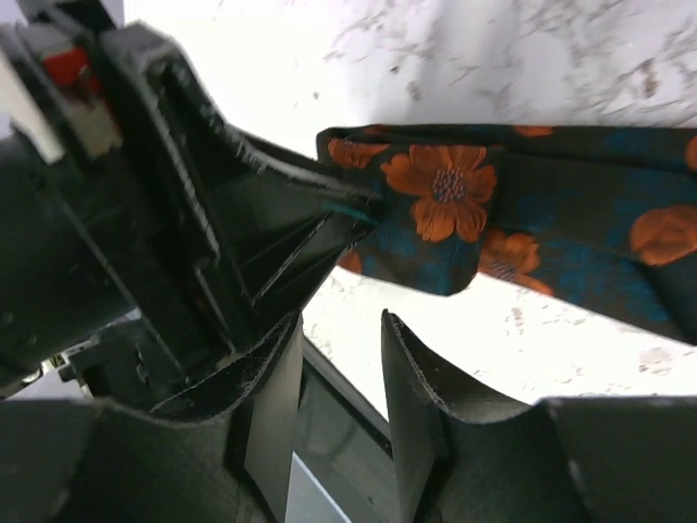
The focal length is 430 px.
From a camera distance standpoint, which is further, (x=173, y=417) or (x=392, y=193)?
(x=392, y=193)

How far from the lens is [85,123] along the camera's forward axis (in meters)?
0.079

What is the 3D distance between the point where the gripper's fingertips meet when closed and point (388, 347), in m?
0.027

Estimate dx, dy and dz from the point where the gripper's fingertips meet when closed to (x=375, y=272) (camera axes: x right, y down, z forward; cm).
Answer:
(1.5, -1.6, 4.8)

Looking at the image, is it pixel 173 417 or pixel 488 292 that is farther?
pixel 488 292

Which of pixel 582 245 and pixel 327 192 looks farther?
pixel 582 245

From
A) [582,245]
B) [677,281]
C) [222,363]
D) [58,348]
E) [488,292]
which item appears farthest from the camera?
[488,292]

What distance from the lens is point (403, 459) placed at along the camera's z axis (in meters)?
0.095

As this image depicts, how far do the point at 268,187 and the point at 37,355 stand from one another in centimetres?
7.3

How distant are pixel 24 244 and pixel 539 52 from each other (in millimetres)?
188

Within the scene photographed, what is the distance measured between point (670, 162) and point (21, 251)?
0.196 m

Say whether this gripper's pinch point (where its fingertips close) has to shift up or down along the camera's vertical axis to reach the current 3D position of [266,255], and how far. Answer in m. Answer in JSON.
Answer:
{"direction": "up", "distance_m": 0.023}

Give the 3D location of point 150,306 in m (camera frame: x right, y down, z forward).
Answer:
(-0.050, 0.011, 0.108)

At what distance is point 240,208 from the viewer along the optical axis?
4.81 inches

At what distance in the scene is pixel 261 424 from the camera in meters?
0.079

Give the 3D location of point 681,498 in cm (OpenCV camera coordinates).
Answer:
(2.3, 1.6, 2.9)

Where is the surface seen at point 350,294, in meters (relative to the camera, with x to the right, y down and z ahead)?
(0.002, 0.023, 0.303)

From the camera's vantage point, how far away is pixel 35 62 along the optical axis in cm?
8.0

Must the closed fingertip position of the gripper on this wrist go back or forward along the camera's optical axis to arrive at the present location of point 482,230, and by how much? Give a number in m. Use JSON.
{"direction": "forward", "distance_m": 0.024}

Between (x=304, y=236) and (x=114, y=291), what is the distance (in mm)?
63

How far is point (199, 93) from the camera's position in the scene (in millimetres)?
88

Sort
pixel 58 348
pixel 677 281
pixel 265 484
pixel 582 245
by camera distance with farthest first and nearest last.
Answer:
pixel 582 245
pixel 677 281
pixel 58 348
pixel 265 484

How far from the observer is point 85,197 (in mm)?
86

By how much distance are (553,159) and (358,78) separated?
120 mm

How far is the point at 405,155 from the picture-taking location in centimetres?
16.9

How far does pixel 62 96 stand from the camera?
0.261 feet

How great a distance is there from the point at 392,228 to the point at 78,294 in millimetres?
116
